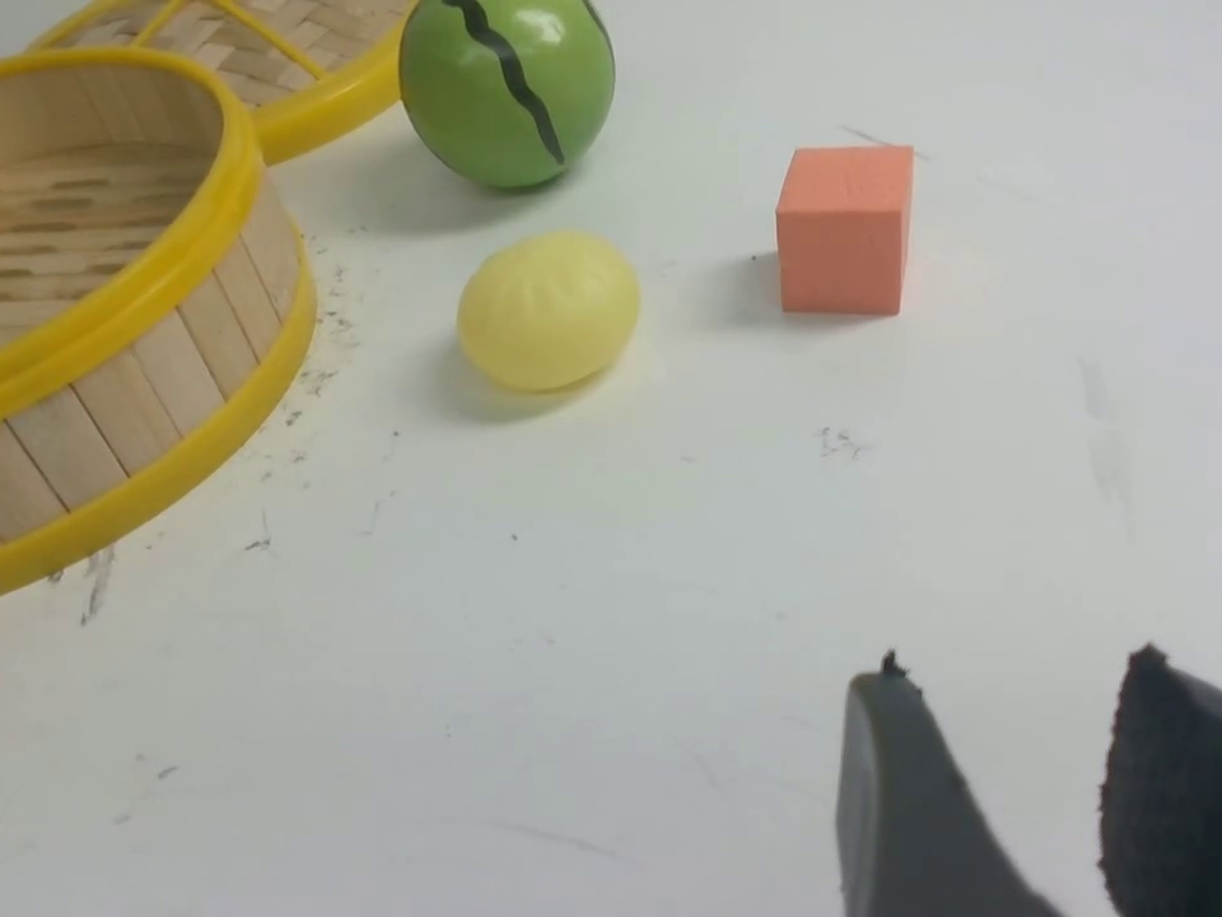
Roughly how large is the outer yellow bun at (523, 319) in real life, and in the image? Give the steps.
Real span ≈ 5.1 cm
Opposite edges: (461, 341), (636, 282)
Apparent span = √((636 - 461)² + (341 - 282)²) = 185 px
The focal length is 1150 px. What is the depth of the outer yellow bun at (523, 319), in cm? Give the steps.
Depth = focal length × real span / apparent span = 1150 × 5.1 / 185 = 31.7 cm
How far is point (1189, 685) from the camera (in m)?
0.103
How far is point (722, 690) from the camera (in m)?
0.250
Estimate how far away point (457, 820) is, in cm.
24.2
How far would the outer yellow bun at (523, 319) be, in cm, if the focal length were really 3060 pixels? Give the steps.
Depth = focal length × real span / apparent span = 3060 × 5.1 / 185 = 84.4 cm
